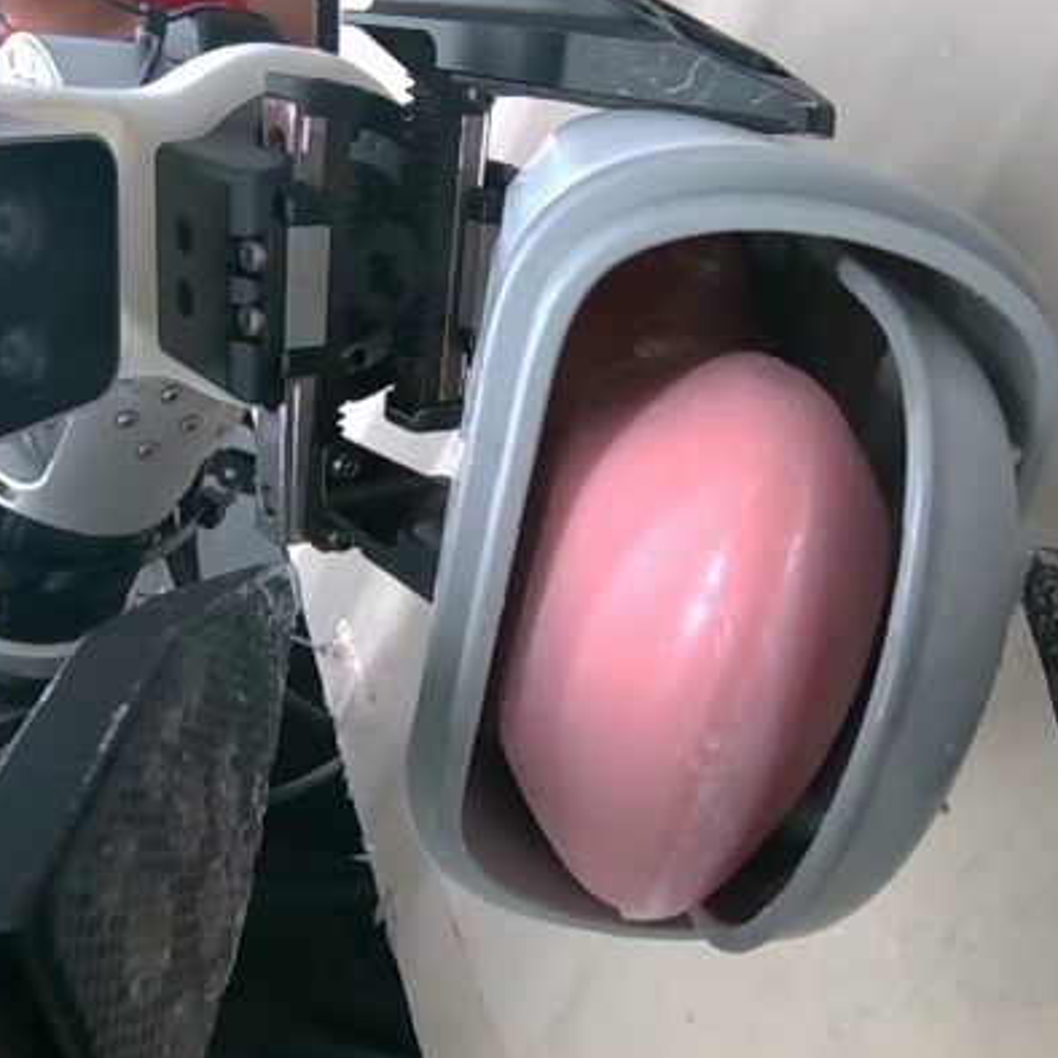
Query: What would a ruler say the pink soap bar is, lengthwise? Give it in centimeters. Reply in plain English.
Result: At full length, the pink soap bar measures close to 4.0 centimetres.
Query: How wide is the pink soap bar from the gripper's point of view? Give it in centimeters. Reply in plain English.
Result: The physical width of the pink soap bar comes out to 2.4 centimetres.
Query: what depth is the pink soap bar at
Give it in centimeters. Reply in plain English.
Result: From where the picture was taken, the pink soap bar is about 6.6 centimetres away.
